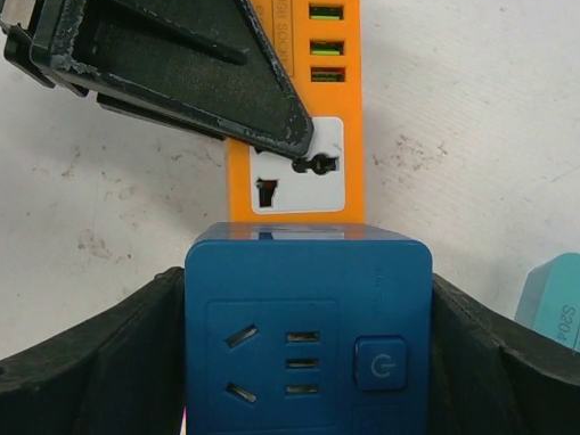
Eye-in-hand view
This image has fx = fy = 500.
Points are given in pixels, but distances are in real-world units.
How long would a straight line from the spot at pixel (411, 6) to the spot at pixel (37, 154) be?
Roughly 23cm
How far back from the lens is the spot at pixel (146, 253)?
Roughly 26cm
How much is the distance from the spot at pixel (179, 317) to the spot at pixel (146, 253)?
Roughly 14cm
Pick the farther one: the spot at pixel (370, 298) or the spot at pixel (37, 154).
The spot at pixel (37, 154)
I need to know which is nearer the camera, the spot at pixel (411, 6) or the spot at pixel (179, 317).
The spot at pixel (179, 317)
